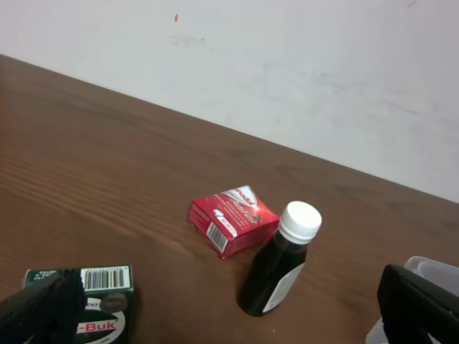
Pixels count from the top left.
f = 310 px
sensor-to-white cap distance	241 mm.
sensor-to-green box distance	201 mm.
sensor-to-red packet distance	332 mm.
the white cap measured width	30 mm.
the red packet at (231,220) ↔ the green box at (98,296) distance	162 mm.
